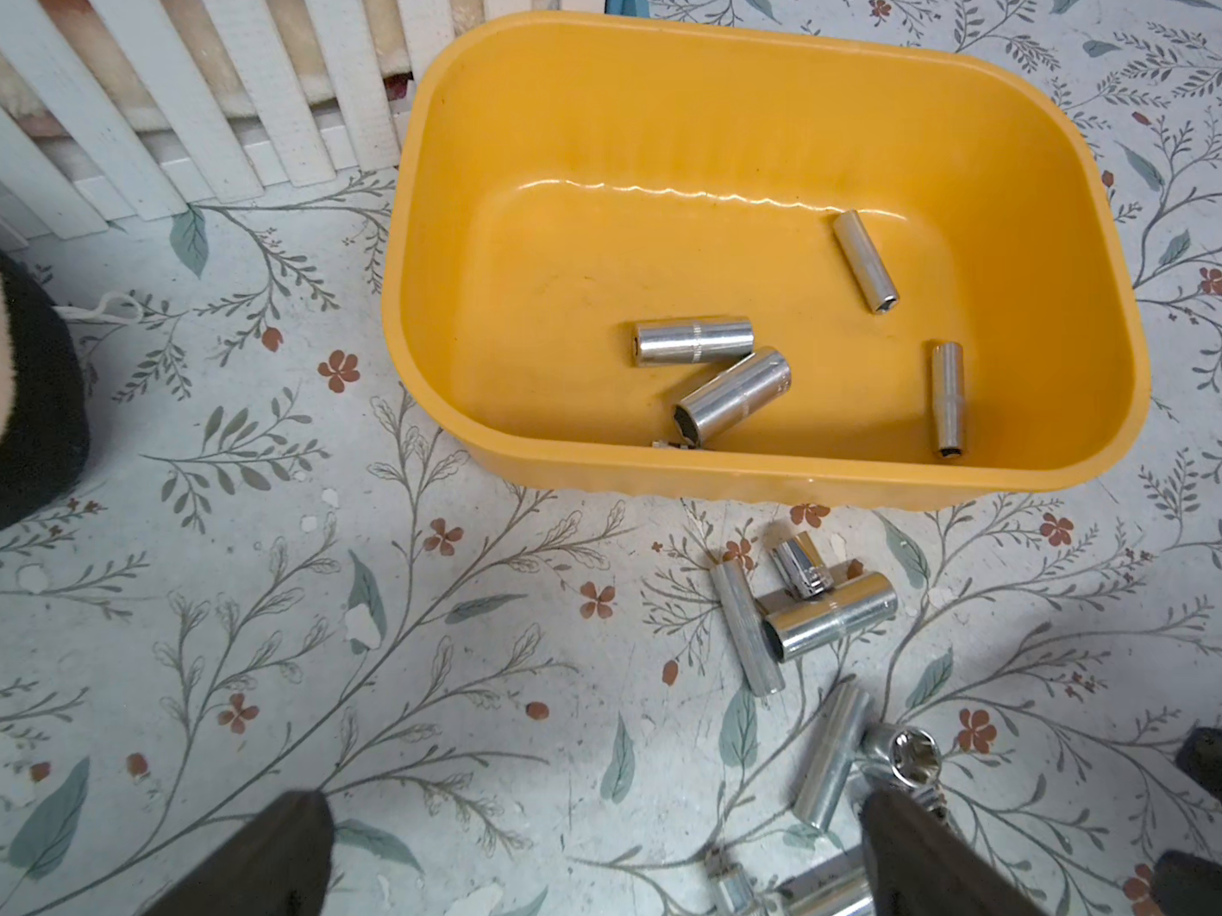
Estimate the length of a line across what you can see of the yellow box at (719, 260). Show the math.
Actual span ≈ 24.8 cm
Endpoints: (388, 241), (1129, 284)
Span in pixels = √((1129 - 388)² + (284 - 241)²) = 742 px
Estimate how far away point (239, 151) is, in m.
0.24
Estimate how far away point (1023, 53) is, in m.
0.32
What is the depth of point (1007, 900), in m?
0.07
